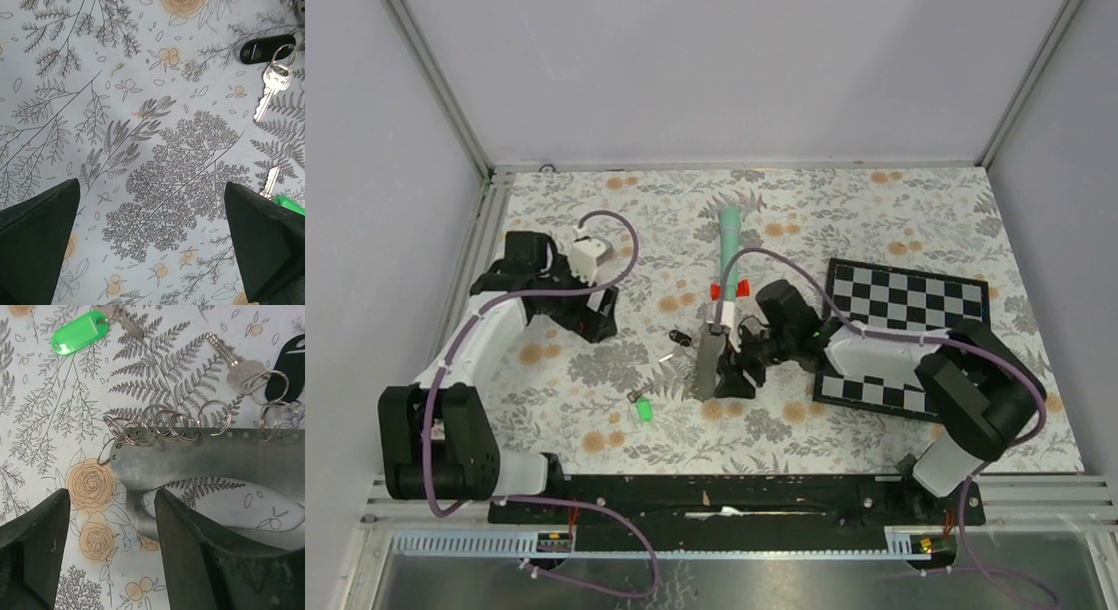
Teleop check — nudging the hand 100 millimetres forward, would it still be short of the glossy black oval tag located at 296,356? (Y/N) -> N
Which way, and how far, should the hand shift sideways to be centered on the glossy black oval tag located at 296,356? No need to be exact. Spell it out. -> one hundred seventeen millimetres to the right
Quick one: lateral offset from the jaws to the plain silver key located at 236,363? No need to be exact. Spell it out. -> eighty-six millimetres to the right
